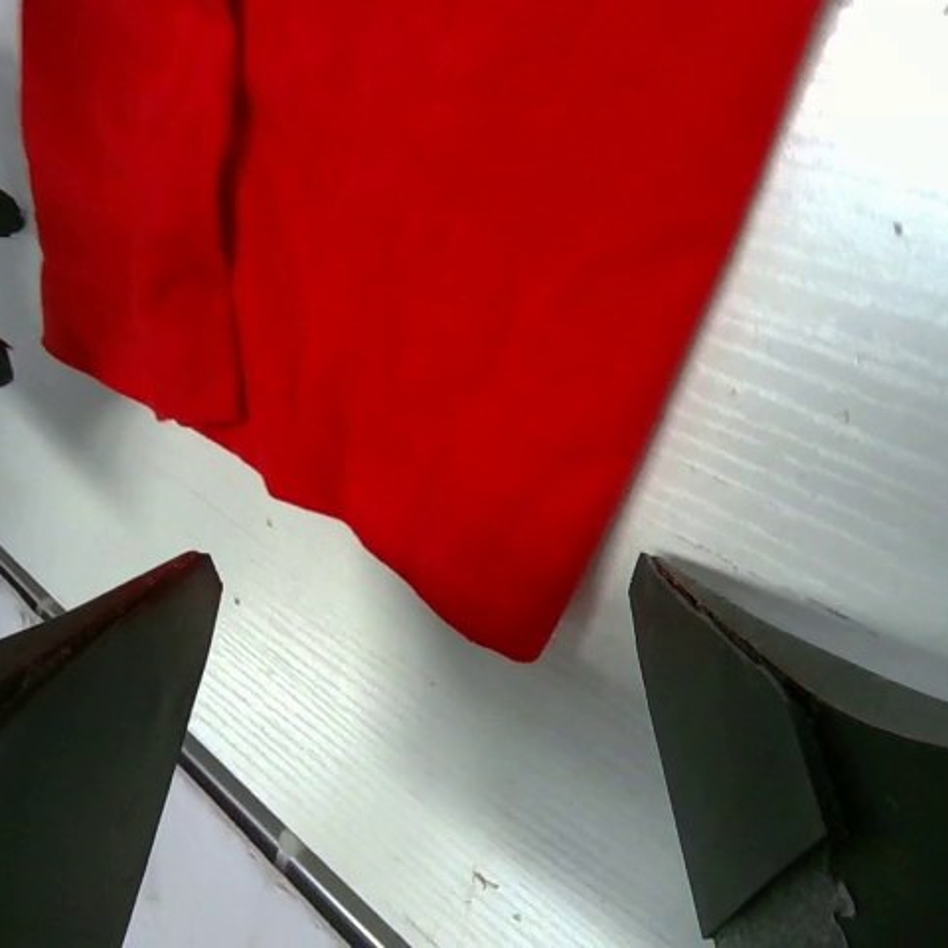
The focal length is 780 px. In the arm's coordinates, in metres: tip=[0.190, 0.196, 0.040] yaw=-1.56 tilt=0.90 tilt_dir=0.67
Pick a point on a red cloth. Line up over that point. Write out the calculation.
Red cloth: pixel (427, 307)
Where the gripper would land: (497, 543)
Offset right in the image ≈ -0.018 m
Offset up in the image ≈ 0.049 m
Image right, in the arm's axes = (cos(yaw), sin(yaw)) = (cos(-1.56), sin(-1.56)) = (0.011, -1.000)
Image up, in the arm's axes = (-sin(yaw), cos(yaw)) = (1.000, 0.011)
Move = offset right × image right + offset up × image up = -0.018 × (0.011, -1.000) + 0.049 × (1.000, 0.011) = (0.049, 0.019) m
Target = tip + move = (0.190, 0.196) + (0.049, 0.019) = (0.239, 0.215) m
Distance to move = √(0.049² + 0.019²) = 0.053 m
Lined up already (within 0.02 m)? 0.053 ≥ 0.02, so no
